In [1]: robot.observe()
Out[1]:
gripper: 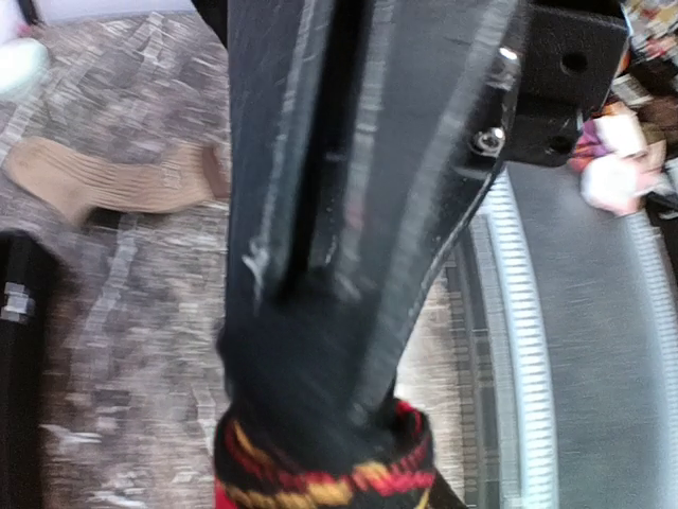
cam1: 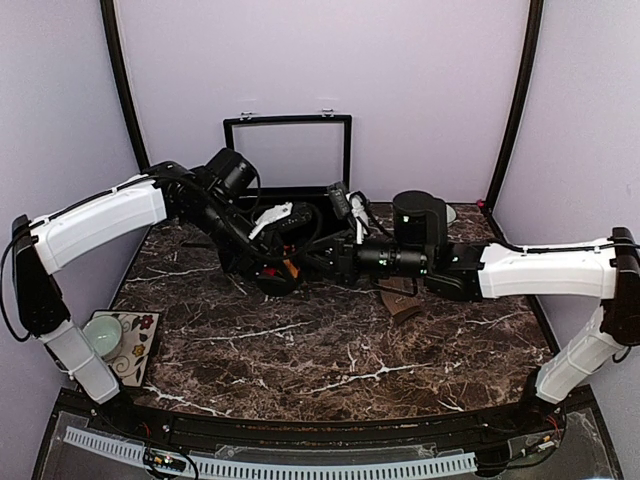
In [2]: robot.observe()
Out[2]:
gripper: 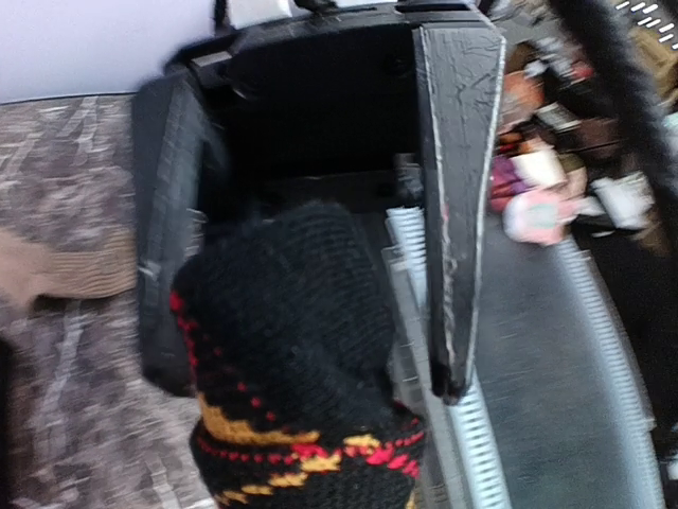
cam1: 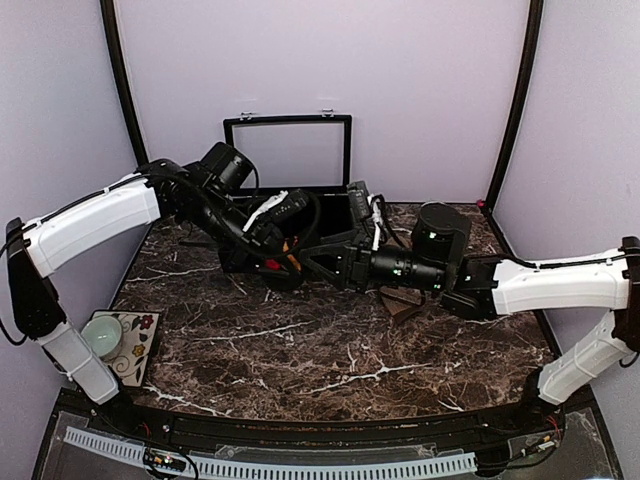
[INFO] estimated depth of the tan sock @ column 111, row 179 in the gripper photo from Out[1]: 345 millimeters
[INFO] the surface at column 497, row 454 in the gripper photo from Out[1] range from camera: 312 millimeters
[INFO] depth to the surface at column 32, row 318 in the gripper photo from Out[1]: 239 millimeters
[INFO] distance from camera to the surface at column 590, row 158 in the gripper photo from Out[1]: 489 millimeters
